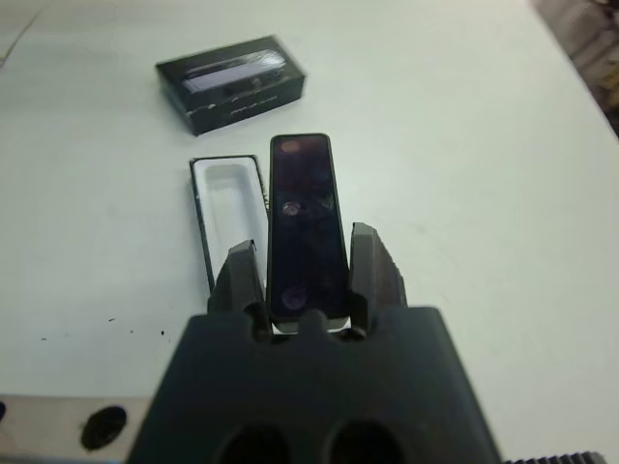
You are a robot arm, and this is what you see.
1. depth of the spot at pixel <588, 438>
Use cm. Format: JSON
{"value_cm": 23.8}
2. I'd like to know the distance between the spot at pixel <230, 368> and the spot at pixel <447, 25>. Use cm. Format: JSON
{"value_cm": 51.5}
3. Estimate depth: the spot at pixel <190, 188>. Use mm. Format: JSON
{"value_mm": 222}
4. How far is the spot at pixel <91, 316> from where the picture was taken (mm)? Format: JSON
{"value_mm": 177}
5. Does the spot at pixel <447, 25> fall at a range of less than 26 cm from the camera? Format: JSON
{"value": false}
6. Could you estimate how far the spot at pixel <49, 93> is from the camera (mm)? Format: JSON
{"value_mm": 220}
